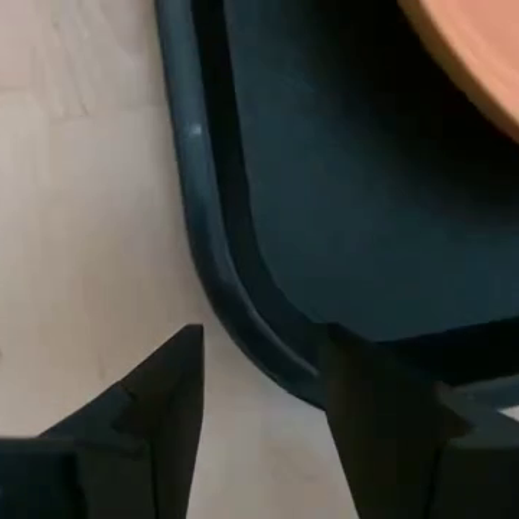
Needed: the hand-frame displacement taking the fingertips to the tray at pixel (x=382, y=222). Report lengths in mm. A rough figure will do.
Right by 43 mm, up by 14 mm and forward by 51 mm
